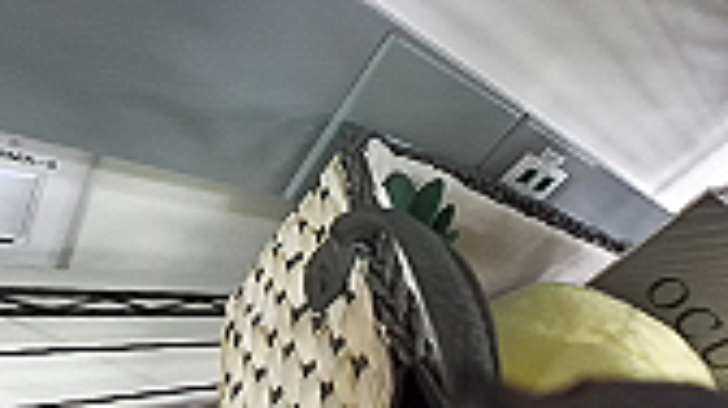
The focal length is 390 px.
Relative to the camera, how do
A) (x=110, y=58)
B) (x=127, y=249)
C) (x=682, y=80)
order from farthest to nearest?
1. (x=682, y=80)
2. (x=127, y=249)
3. (x=110, y=58)

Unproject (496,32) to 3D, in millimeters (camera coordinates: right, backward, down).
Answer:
(99, -278, -131)

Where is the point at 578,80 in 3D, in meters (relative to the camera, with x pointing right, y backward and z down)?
(0.194, -0.341, -0.118)

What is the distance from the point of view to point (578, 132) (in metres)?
0.395

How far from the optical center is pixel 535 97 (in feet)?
1.114

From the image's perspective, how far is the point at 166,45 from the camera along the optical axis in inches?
6.77

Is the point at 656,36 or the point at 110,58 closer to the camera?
the point at 110,58

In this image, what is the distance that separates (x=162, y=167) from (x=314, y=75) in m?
0.097

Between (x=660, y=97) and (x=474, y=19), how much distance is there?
0.269m

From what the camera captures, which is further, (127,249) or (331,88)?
(127,249)

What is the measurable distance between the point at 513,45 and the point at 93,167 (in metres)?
0.304

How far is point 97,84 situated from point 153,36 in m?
0.035

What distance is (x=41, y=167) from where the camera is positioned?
231 millimetres

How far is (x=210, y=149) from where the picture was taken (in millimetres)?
215

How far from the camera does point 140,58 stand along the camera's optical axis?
172 mm

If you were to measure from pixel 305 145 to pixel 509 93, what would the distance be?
0.193m

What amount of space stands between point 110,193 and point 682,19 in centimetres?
47.3

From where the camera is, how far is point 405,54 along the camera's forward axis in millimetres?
213

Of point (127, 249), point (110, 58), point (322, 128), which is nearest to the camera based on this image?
point (110, 58)

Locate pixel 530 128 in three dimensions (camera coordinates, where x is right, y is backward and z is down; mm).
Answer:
(128, -289, -65)

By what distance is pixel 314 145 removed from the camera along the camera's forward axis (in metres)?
0.235

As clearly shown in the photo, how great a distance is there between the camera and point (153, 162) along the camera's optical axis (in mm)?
209
